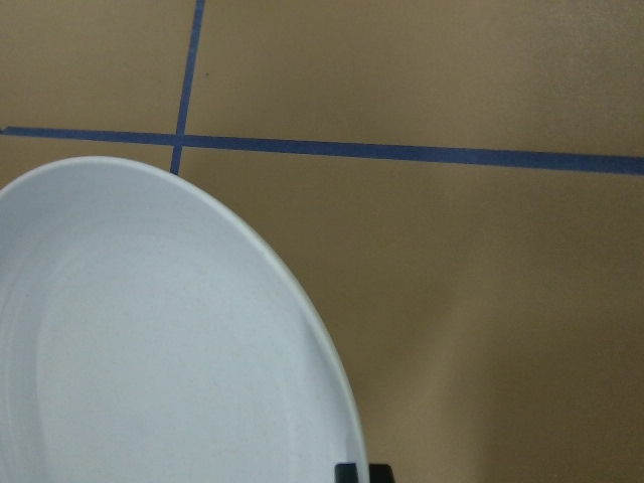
**Question:** Camera-wise, the point at (469, 435) or the point at (265, 458), which is closer?
**Answer:** point at (265, 458)

**Question:** Out of the point at (54, 328) and the point at (191, 200), which one is the farther away?
**Answer:** point at (54, 328)

**Question:** Which lies at a shorter distance from the camera: the point at (11, 28) or the point at (333, 99)?
**Answer:** point at (333, 99)

**Question:** What is the distance between the point at (469, 435) and the point at (428, 255), measured point to point, in m?
**Answer:** 0.115

